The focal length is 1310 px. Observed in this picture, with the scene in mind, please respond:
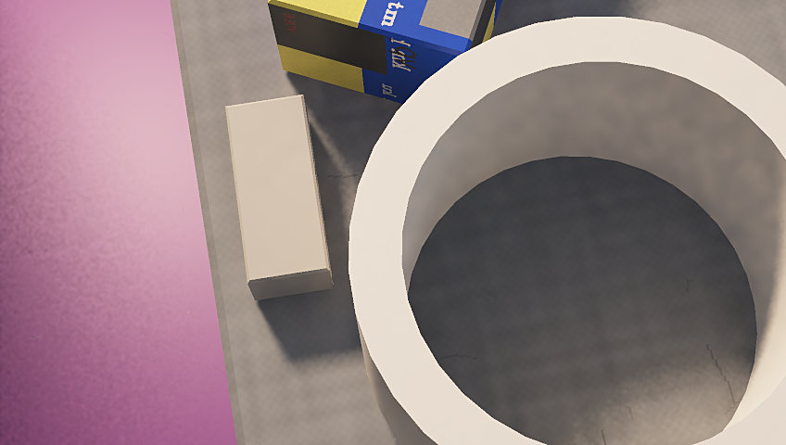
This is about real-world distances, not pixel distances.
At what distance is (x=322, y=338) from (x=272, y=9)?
0.071m

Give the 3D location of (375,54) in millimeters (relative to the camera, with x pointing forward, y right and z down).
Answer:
(282, -4, -36)

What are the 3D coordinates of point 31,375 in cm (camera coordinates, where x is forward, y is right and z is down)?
(116.0, -31.9, 13.5)

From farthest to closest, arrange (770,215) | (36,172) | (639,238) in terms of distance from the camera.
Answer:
1. (36,172)
2. (639,238)
3. (770,215)

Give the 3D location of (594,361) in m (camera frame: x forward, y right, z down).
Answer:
(0.282, 0.043, 0.030)

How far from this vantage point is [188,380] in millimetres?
1155

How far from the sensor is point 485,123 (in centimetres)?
26.4

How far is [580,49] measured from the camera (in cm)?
25.3

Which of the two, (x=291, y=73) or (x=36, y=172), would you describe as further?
(x=36, y=172)

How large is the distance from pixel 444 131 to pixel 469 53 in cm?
1.7

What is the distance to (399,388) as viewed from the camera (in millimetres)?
232

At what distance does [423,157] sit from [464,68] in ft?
0.066

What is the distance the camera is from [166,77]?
4.112 feet

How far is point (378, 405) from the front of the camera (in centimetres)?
27.8

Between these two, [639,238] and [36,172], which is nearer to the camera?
[639,238]

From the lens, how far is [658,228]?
0.291m

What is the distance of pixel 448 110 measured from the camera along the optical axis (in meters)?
0.250

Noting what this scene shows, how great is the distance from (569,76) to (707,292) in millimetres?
62

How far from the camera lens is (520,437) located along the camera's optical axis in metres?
0.229

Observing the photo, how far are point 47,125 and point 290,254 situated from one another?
1.015m

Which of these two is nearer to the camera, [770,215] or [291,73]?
[770,215]

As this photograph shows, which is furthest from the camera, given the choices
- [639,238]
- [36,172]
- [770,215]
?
[36,172]

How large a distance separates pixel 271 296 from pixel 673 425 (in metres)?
0.090
